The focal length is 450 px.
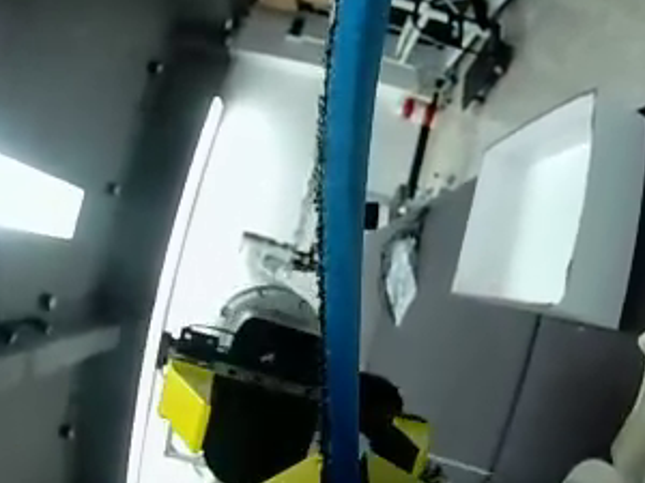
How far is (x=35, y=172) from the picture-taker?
1.852 metres

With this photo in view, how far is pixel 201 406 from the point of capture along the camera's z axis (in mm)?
152

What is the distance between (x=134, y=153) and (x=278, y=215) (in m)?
1.832

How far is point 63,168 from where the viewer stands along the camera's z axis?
3.586 m

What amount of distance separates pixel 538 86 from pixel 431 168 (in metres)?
2.176

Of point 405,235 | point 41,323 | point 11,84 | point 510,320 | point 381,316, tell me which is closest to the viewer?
point 510,320

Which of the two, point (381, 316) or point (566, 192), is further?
point (381, 316)

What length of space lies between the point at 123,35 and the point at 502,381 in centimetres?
450.6

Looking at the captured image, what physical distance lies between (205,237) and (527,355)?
4444mm

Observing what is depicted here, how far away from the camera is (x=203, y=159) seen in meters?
4.849

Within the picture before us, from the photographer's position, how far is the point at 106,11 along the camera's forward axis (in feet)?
11.151

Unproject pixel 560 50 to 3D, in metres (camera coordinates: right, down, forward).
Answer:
(1.458, -1.253, 2.415)

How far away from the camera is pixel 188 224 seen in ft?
15.745

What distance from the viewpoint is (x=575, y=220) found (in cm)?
62.7

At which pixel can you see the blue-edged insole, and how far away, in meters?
(349, 172), 0.073 meters

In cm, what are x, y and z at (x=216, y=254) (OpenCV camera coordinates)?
(-113.8, 12.3, 478.9)

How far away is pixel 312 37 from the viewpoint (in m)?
5.030

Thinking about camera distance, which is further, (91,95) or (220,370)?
(91,95)
